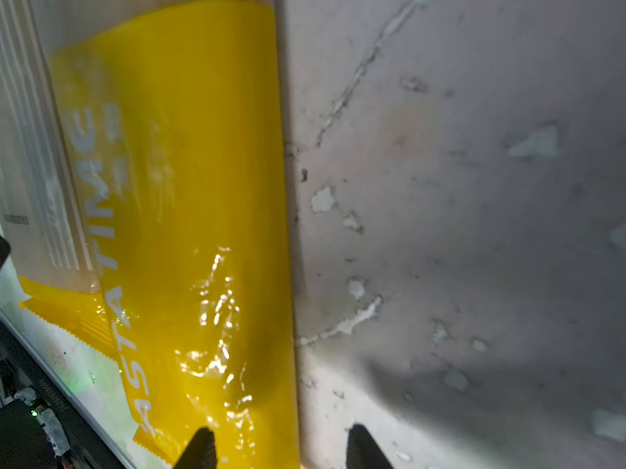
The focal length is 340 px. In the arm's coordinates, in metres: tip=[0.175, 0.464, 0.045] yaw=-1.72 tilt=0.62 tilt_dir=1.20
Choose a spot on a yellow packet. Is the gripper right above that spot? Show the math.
Yellow packet: at (166, 88)
Where the gripper would land: (317, 384)
Offset right in the picture ≈ -0.032 m
Offset up in the picture ≈ 0.087 m
Picture right, in the arm's axes = (cos(yaw), sin(yaw)) = (cos(-1.72), sin(-1.72)) = (-0.149, -0.989)
Picture up, in the arm's axes = (-sin(yaw), cos(yaw)) = (0.989, -0.149)
Move = offset right * picture right + offset up * picture up = -0.032 * (-0.149, -0.989) + 0.087 * (0.989, -0.149) = (0.091, 0.019) m
New position = tip + move = (0.175, 0.464) + (0.091, 0.019) = (0.266, 0.483) m
Distance to move = sqrt(0.091^2 + 0.019^2) = 0.093 m
Lined up (within 0.02 m)? 0.093 >= 0.02, so no
